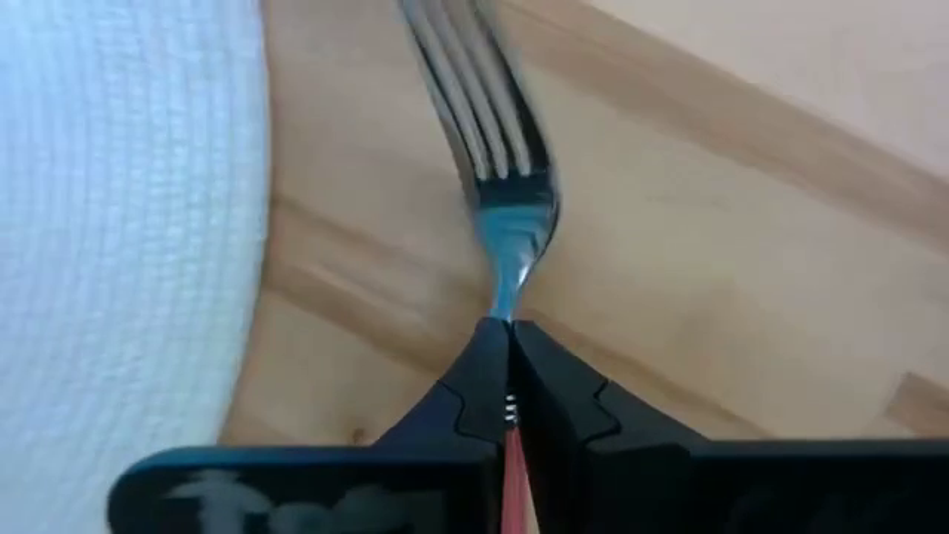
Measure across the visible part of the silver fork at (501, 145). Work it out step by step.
Real size ≈ 2.2 cm
Endpoints: (454, 159), (542, 133)
Apparent size = √((542 - 454)² + (159 - 133)²) = 92 px
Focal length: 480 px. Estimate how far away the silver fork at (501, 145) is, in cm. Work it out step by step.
Distance from the camera = focal length × real size / apparent size = 480 × 2.2 / 92 = 11.5 cm
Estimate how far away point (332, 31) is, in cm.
11.8
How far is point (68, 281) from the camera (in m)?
0.12
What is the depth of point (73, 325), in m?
0.12
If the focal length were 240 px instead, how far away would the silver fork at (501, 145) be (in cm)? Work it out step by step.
Distance from the camera = focal length × real size / apparent size = 240 × 2.2 / 92 = 5.7 cm
